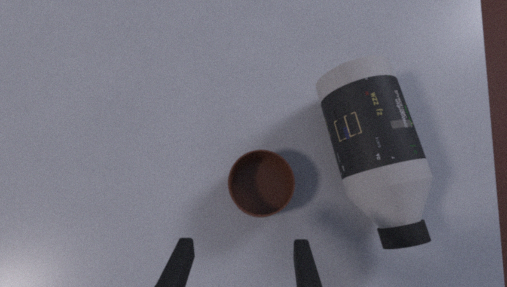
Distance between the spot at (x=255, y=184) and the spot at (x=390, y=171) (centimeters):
9.6 centimetres
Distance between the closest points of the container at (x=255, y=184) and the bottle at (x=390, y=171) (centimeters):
3.3 centimetres
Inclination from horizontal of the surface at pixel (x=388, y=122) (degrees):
1°
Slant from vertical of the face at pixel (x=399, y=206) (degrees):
54°
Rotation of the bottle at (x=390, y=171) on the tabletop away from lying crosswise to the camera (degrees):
78°
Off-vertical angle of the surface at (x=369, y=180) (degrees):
46°
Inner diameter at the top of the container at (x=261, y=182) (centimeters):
4.4 centimetres
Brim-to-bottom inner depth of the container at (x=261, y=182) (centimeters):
2.2 centimetres
